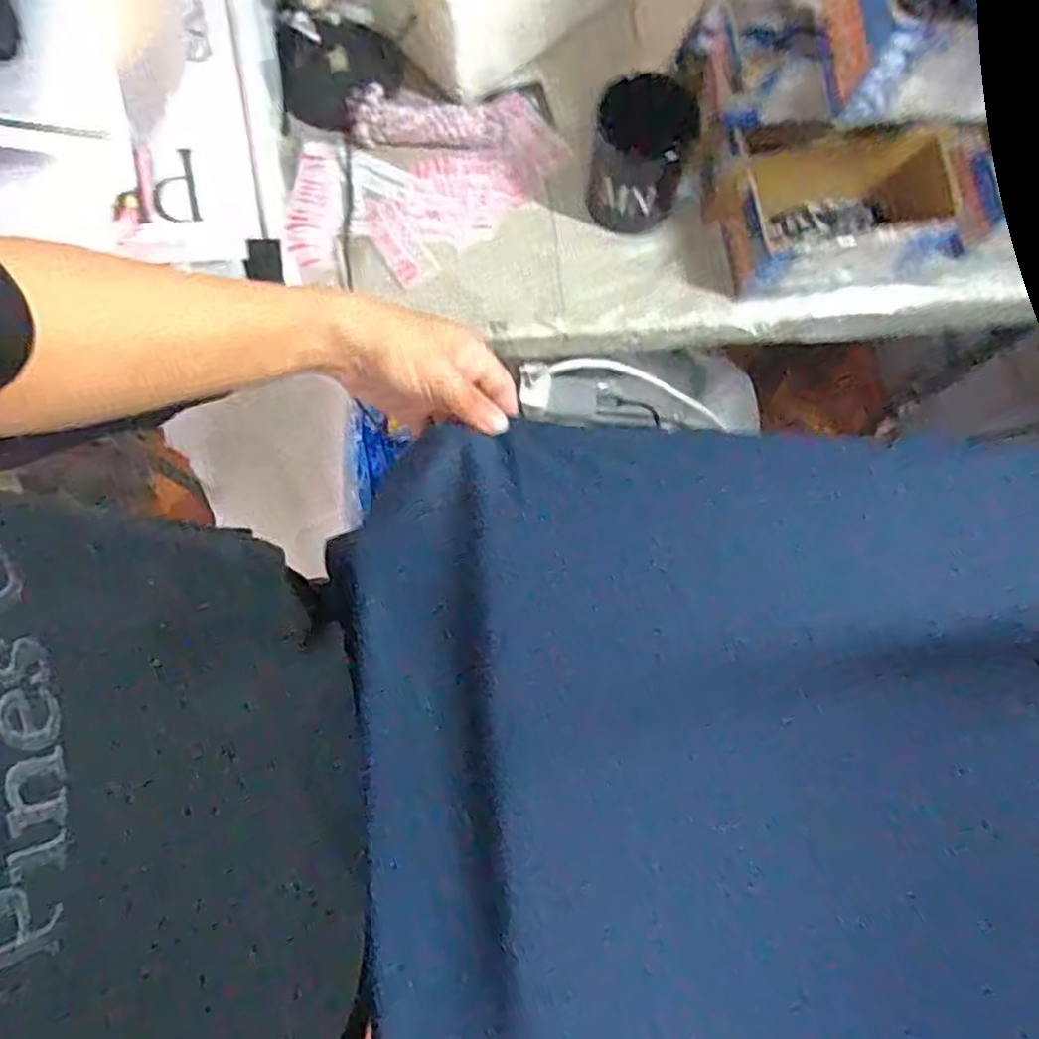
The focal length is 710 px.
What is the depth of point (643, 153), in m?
0.55
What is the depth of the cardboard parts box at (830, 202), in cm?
58.8
